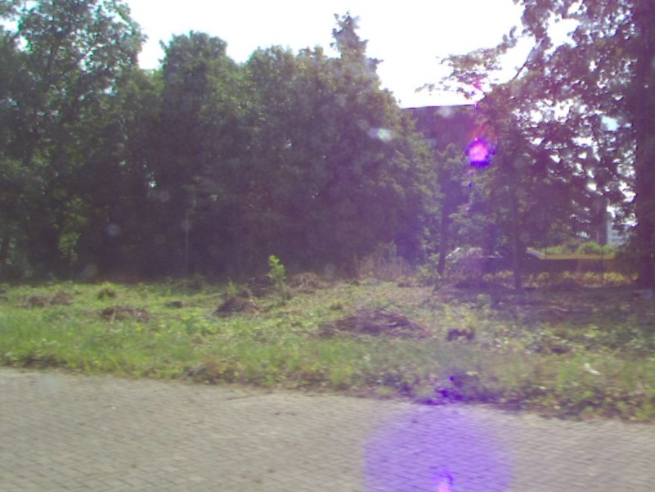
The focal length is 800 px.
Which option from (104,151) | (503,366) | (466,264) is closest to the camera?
(503,366)

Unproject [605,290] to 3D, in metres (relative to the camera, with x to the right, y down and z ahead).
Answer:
(12.65, 1.93, 35.07)

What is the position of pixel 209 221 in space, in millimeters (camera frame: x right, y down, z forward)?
(-8130, -1682, 59166)

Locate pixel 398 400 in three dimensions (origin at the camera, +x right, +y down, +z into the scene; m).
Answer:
(0.83, 1.70, 9.17)

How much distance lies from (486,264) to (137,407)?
33.4 m

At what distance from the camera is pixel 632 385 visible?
27.2 feet

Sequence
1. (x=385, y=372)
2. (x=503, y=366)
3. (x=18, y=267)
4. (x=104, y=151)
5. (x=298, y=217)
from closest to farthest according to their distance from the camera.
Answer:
(x=503, y=366) → (x=385, y=372) → (x=18, y=267) → (x=298, y=217) → (x=104, y=151)

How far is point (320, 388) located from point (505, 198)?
103 feet

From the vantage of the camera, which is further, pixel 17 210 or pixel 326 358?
pixel 17 210

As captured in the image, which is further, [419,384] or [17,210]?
[17,210]

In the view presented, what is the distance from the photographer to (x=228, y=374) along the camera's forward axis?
11.2 metres

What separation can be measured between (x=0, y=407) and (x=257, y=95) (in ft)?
158

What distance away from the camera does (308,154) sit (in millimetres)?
52610

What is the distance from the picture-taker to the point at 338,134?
5582cm

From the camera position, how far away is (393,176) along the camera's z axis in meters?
61.5

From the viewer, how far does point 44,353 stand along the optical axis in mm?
13512

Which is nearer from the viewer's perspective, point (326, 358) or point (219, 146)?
point (326, 358)

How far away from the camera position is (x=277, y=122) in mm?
52655

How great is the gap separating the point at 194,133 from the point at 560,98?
2953 cm

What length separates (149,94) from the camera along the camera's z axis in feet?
202

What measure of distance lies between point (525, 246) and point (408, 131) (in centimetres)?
2685

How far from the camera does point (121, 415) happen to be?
8.85 m

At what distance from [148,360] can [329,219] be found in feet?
139
